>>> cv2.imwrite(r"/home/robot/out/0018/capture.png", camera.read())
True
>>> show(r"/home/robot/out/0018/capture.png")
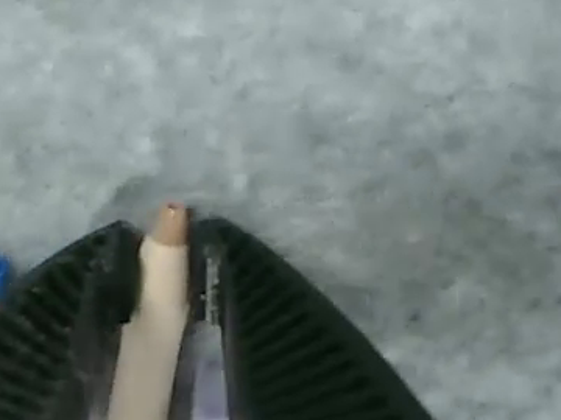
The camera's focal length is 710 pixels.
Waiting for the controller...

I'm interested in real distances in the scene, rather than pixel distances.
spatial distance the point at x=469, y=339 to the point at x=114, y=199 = 2.6 inches
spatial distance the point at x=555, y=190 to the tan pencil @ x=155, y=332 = 2.7 inches
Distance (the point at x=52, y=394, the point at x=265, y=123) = 2.0 inches
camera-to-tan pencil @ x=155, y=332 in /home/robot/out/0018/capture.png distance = 4.5 inches
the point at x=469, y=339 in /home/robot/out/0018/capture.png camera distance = 5.2 inches
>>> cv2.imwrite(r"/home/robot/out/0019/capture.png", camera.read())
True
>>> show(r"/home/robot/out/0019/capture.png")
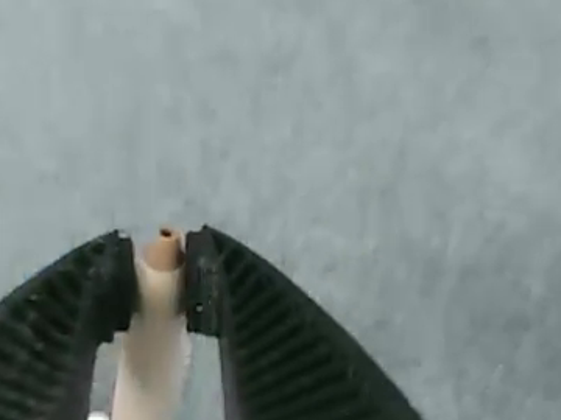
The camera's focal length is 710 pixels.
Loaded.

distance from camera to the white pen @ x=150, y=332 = 5.4 inches
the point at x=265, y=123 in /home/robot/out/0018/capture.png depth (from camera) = 4.4 inches
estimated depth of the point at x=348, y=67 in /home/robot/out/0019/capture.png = 12.8 inches
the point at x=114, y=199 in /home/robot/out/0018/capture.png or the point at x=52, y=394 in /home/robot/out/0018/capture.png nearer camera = The point at x=52, y=394 in /home/robot/out/0018/capture.png
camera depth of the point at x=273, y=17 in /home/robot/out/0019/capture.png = 12.7 inches
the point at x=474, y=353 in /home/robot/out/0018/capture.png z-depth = 5.2 inches
